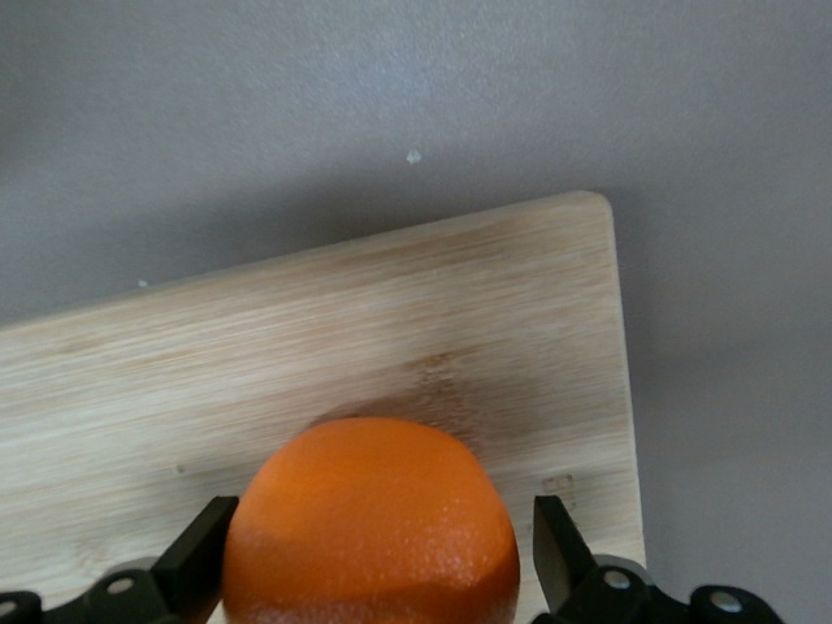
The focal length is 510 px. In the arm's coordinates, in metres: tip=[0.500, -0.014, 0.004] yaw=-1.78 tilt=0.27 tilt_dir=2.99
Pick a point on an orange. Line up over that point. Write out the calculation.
Orange: at (375, 528)
Where the gripper would land: (389, 487)
Offset right in the picture ≈ 0.000 m
Offset up in the picture ≈ 0.034 m (as if seen from straight overhead; perspective puts the point's pixel below the landing spot)
Picture right, in the arm's axes = (cos(yaw), sin(yaw)) = (cos(-1.78), sin(-1.78)) = (-0.208, -0.978)
Picture up, in the arm's axes = (-sin(yaw), cos(yaw)) = (0.978, -0.208)
Move = offset right · picture right + offset up · picture up = 0.000 · (-0.208, -0.978) + 0.034 · (0.978, -0.208) = (0.033, -0.007) m
Goal = tip + move = (0.500, -0.014) + (0.033, -0.007) = (0.533, -0.021) m
Distance to move = √(0.033² + (-0.007)²) = 0.034 m
Lined up already (within 0.02 m)? 0.034 ≥ 0.02, so no
